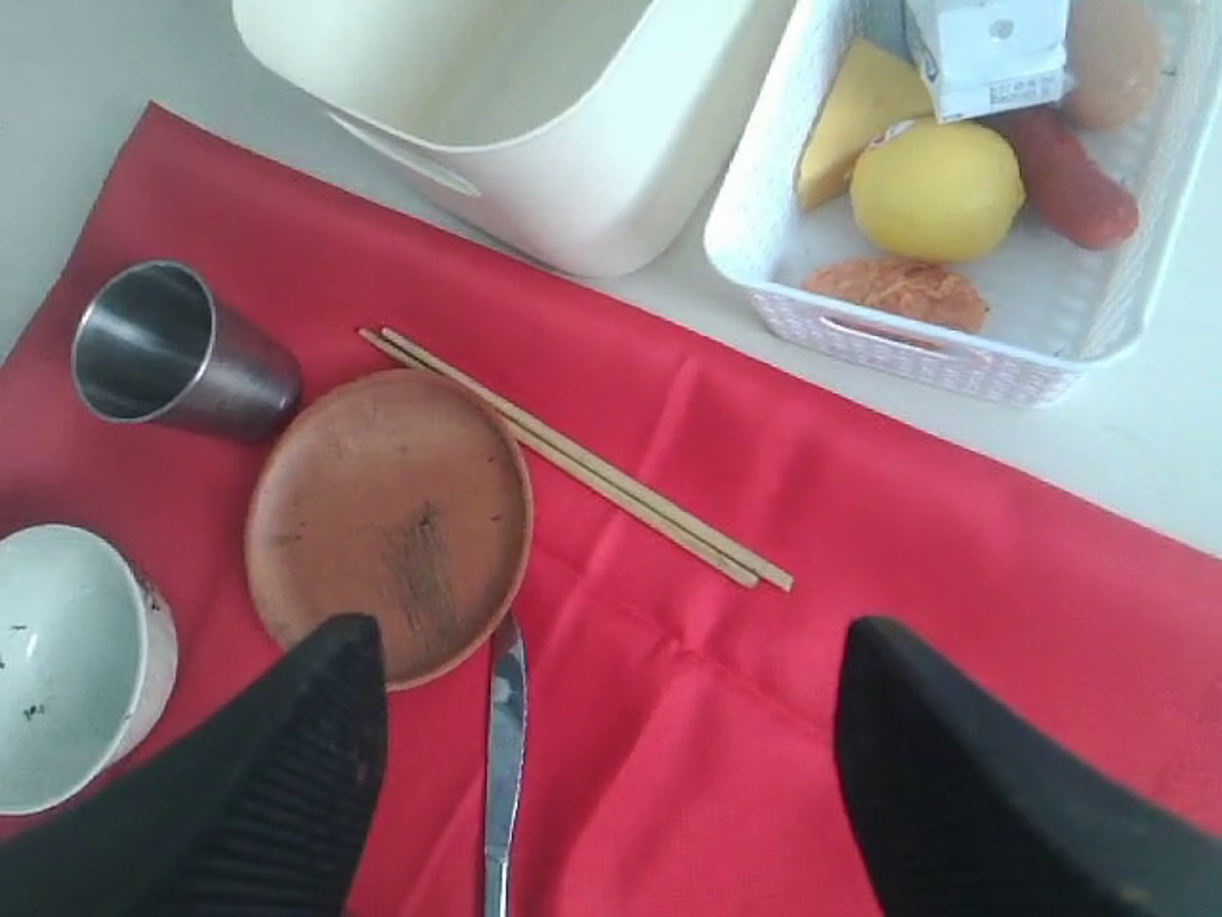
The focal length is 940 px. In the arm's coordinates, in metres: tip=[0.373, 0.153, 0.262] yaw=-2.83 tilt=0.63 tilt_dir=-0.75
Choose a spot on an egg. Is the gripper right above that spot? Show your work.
Egg: at (1114, 33)
Where the gripper would land: (827, 631)
Offset right in the picture ≈ 0.116 m
Offset up in the picture ≈ 0.230 m
Picture right, in the arm's axes = (cos(yaw), sin(yaw)) = (cos(-2.83), sin(-2.83)) = (-0.952, -0.307)
Picture up, in the arm's axes = (-sin(yaw), cos(yaw)) = (0.307, -0.952)
Move = offset right × picture right + offset up × picture up = 0.116 × (-0.952, -0.307) + 0.230 × (0.307, -0.952) = (-0.040, -0.255) m
Goal = tip + move = (0.373, 0.153) + (-0.040, -0.255) = (0.333, -0.102) m
Length of the move = √((-0.040)² + (-0.255)²) = 0.258 m
Lined up (within 0.02 m)? 0.258 ≥ 0.02, so no
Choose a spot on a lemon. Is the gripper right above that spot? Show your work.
Lemon: at (936, 190)
Where the gripper would land: (827, 631)
Offset right in the picture ≈ 0.049 m
Offset up in the picture ≈ 0.167 m
Picture right, in the arm's axes = (cos(yaw), sin(yaw)) = (cos(-2.83), sin(-2.83)) = (-0.952, -0.307)
Picture up, in the arm's axes = (-sin(yaw), cos(yaw)) = (0.307, -0.952)
Move = offset right × picture right + offset up × picture up = 0.049 × (-0.952, -0.307) + 0.167 × (0.307, -0.952) = (0.005, -0.174) m
Goal = tip + move = (0.373, 0.153) + (0.005, -0.174) = (0.378, -0.021) m
Length of the move = √(0.005² + (-0.174)²) = 0.174 m
Lined up (within 0.02 m)? 0.174 ≥ 0.02, so no
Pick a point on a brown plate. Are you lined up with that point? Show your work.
Brown plate: at (392, 511)
Where the gripper would land: (827, 631)
Offset right in the picture ≈ -0.201 m
Offset up in the picture ≈ 0.051 m
Picture right, in the arm's axes = (cos(yaw), sin(yaw)) = (cos(-2.83), sin(-2.83)) = (-0.952, -0.307)
Picture up, in the arm's axes = (-sin(yaw), cos(yaw)) = (0.307, -0.952)
Move = offset right × picture right + offset up × picture up = -0.201 × (-0.952, -0.307) + 0.051 × (0.307, -0.952) = (0.207, 0.013) m
Goal = tip + move = (0.373, 0.153) + (0.207, 0.013) = (0.580, 0.166) m
Length of the move = √(0.207² + 0.013²) = 0.207 m
Lined up (within 0.02 m)? 0.207 ≥ 0.02, so no
